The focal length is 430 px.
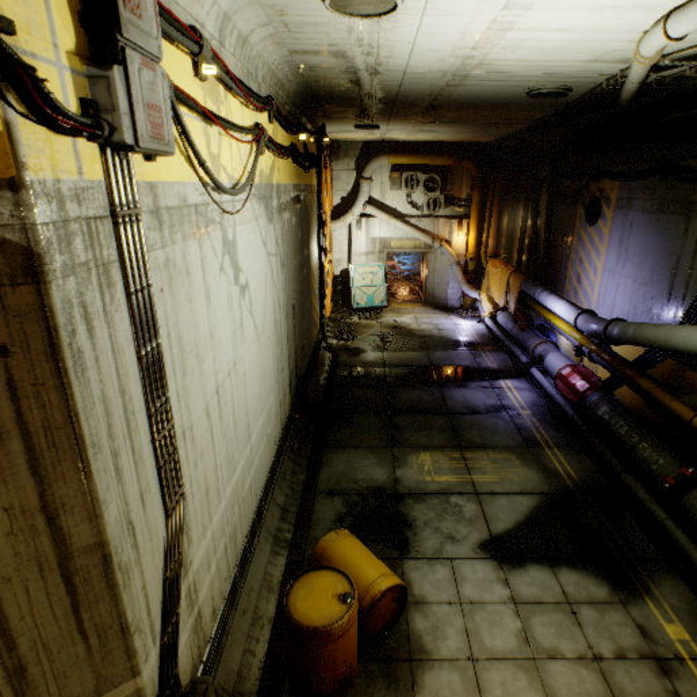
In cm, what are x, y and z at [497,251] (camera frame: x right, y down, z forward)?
(658, -431, 1853)

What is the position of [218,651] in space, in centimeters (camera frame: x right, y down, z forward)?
(-137, 322, 481)

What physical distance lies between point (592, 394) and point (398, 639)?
24.4 ft

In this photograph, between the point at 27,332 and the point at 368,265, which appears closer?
the point at 27,332

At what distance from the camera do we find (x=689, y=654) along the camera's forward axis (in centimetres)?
516

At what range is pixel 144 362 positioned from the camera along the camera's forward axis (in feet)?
10.2

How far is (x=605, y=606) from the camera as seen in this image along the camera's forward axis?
5787 millimetres

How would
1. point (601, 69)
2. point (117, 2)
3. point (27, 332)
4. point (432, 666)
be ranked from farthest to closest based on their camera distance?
point (601, 69), point (432, 666), point (117, 2), point (27, 332)

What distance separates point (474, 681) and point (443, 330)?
12939 mm

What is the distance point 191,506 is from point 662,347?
811 cm

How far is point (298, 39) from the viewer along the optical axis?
18.5ft

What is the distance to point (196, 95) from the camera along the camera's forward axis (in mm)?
4012

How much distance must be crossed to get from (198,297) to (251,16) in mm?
3282

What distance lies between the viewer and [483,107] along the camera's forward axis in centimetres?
992

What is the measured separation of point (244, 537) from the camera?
585 centimetres

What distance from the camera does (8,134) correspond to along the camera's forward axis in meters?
2.00

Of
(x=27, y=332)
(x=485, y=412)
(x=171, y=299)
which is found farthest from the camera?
(x=485, y=412)

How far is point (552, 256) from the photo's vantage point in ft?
48.9

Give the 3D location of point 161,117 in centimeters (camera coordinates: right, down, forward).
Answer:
(-124, -155, 295)

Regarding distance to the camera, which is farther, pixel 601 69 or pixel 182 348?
pixel 601 69

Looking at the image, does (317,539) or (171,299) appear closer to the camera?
(171,299)

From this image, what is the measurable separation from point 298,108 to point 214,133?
18.6 ft

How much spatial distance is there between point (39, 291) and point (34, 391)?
529 mm
